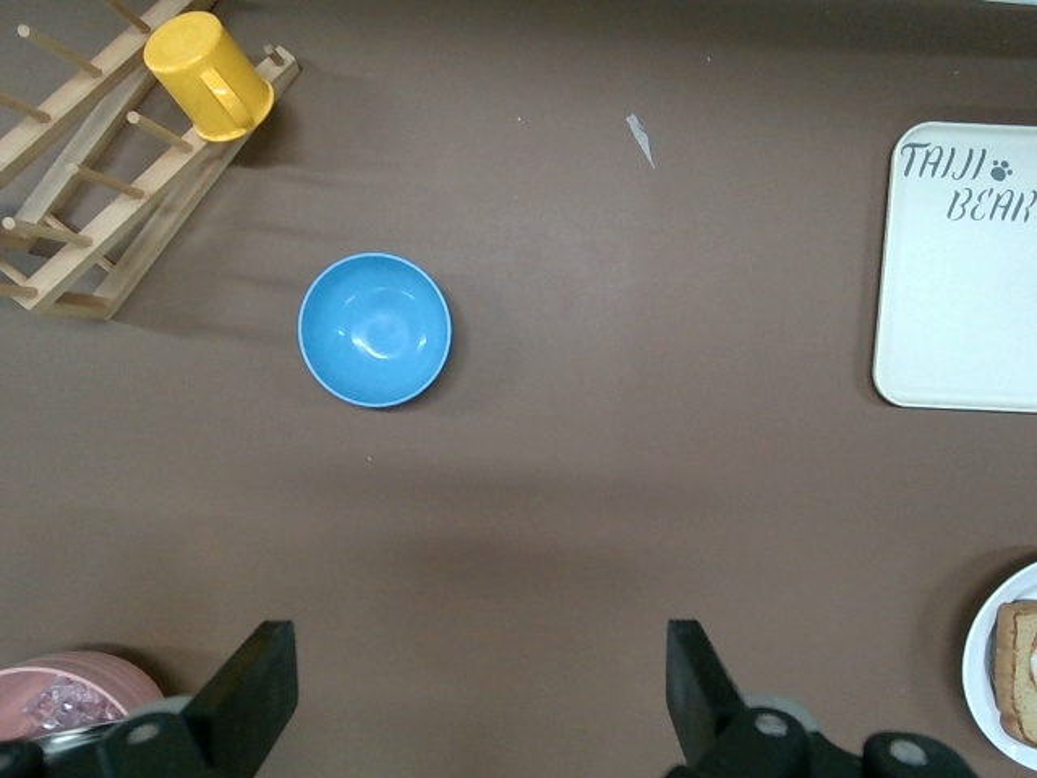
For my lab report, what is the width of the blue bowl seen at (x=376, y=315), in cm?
13.5
